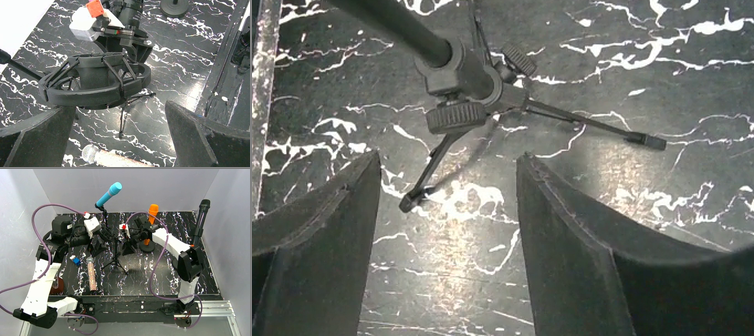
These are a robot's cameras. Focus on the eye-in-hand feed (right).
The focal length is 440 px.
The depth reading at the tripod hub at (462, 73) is 16.8 centimetres.
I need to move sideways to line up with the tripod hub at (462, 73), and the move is 0.6 centimetres to the right.
